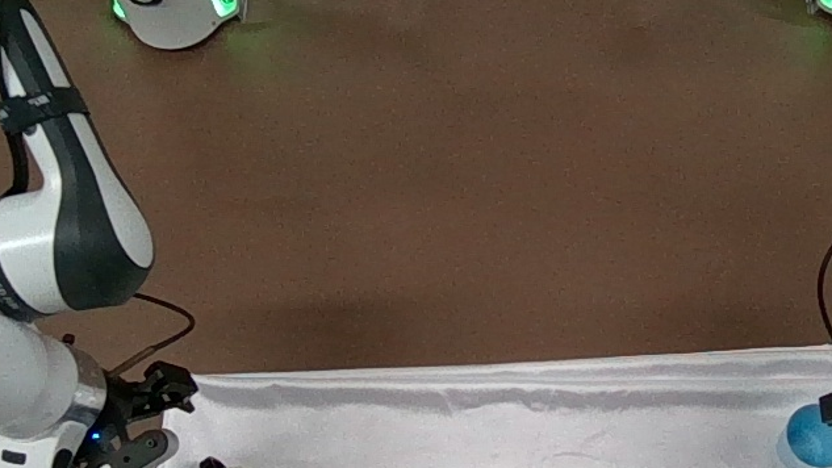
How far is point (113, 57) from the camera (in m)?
1.280
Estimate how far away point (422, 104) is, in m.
1.234
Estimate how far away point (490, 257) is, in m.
1.152
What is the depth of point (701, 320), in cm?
111.3
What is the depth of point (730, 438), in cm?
105.3
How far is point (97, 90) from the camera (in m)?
1.262
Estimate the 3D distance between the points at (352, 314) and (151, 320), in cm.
26.7
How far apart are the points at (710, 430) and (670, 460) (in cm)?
6.2
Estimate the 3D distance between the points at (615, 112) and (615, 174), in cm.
9.6
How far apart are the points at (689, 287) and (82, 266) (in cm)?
73.6
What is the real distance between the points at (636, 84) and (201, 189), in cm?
62.8
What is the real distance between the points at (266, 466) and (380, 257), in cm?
30.6
